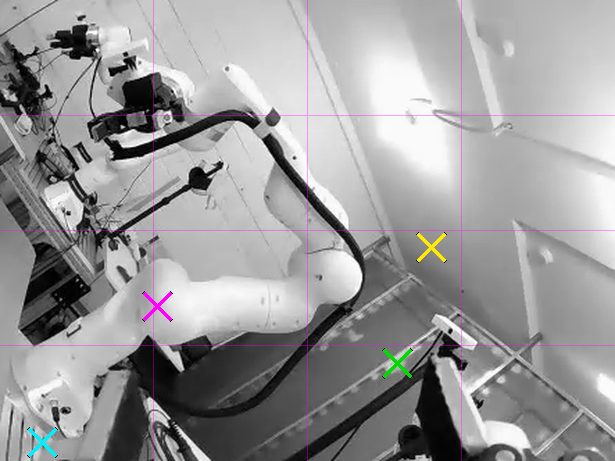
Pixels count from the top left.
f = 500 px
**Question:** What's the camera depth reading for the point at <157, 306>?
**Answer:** 0.87 metres.

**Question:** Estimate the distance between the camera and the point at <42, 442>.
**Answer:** 0.79 metres.

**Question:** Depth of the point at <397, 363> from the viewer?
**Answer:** 3.46 metres.

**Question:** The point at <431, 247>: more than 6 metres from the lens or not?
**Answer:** No.

